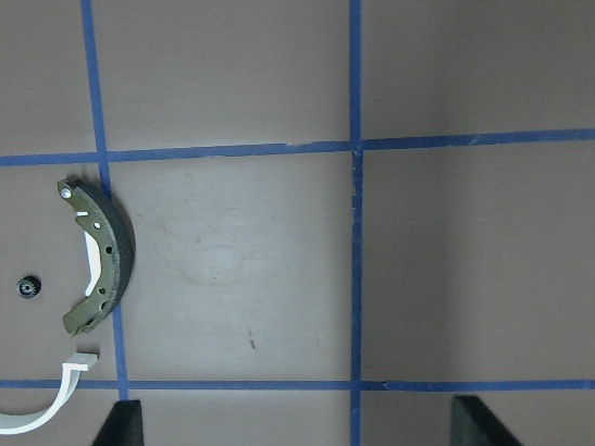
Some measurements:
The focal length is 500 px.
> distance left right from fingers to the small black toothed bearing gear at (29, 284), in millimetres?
Left: 241 millimetres.
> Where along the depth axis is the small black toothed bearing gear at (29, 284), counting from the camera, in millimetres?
507 millimetres.
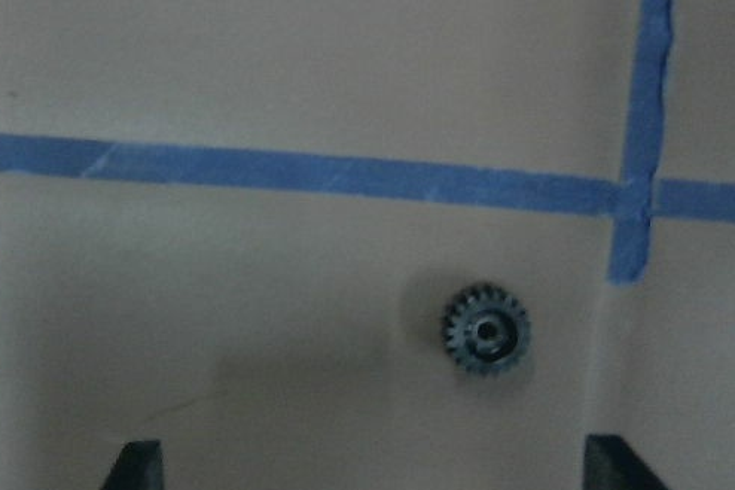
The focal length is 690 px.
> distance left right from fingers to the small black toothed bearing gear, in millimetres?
Right: 31 millimetres.
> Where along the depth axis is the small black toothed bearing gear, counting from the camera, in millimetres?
177 millimetres.
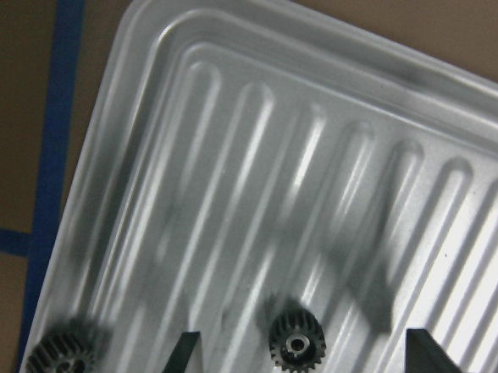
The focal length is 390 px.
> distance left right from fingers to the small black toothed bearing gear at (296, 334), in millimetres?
Left: 3 millimetres.
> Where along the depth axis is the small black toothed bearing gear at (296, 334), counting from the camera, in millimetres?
148 millimetres.
